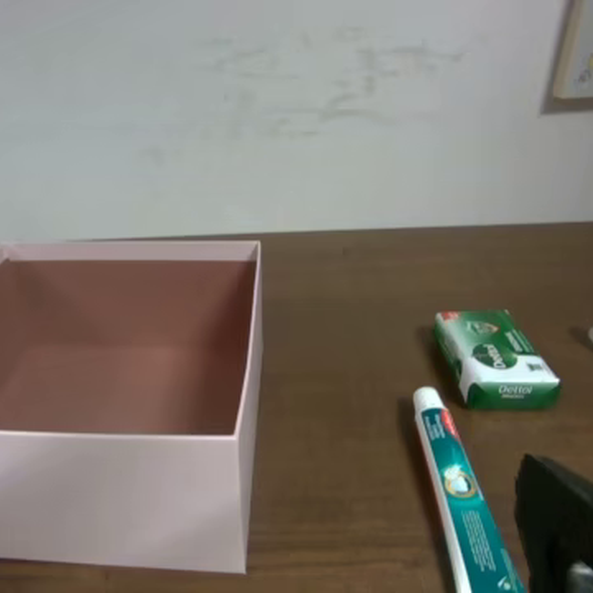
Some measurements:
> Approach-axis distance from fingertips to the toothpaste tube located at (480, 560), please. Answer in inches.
Approximately 3.9in.
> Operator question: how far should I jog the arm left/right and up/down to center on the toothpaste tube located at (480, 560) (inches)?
4.5in to the right and 5.6in down.
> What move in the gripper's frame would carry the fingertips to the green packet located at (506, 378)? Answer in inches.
6.8in to the right, 4.7in down and 8.6in forward.
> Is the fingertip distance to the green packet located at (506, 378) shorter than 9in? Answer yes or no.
no
